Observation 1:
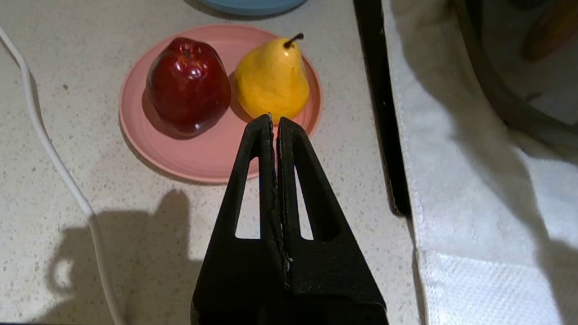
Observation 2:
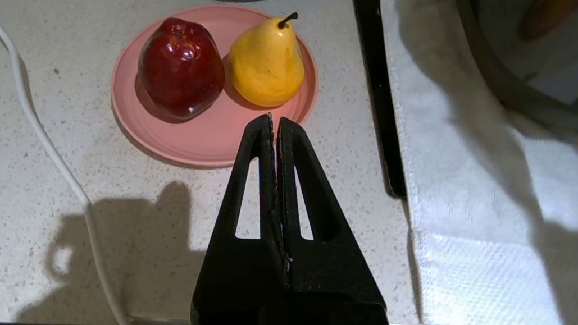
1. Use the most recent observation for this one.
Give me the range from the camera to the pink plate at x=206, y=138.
Approximately 34.6cm.
